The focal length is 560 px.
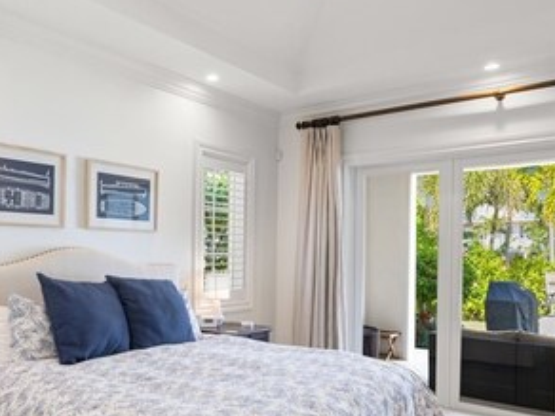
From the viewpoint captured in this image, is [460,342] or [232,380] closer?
[232,380]

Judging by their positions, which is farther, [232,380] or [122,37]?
[122,37]

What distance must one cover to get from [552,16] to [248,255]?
3099mm

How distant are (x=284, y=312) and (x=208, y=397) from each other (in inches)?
142

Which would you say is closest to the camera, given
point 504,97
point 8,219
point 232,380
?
point 232,380

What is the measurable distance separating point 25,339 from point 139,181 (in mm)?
1770

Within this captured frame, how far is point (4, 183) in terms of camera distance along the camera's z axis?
3.46m

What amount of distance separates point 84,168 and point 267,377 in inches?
86.0

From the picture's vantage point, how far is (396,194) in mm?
5660

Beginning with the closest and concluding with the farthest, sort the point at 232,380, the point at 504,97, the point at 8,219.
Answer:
the point at 232,380
the point at 8,219
the point at 504,97

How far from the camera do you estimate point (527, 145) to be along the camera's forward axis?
16.3 ft

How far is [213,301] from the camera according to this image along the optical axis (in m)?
4.96

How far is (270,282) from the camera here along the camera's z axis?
234 inches

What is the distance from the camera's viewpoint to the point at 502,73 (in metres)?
5.03

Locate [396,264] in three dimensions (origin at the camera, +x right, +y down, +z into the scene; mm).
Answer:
(1110, 573, 5629)

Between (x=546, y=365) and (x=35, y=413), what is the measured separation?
4161 millimetres

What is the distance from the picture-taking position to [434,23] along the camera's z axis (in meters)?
4.84

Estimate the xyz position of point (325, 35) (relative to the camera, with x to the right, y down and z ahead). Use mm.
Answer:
(383, -1493, 5205)

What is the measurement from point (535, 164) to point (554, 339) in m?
1.44

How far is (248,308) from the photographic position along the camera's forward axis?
220 inches

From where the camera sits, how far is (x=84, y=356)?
2.98 meters

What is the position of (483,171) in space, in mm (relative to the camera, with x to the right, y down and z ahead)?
(1746, -286, 5255)
